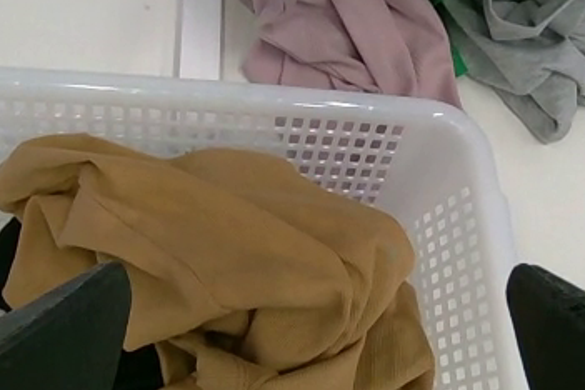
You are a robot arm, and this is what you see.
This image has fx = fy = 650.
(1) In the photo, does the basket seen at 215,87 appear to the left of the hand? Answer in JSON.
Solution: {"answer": true}
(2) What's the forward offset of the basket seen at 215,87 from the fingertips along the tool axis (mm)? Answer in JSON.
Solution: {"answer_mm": 205}
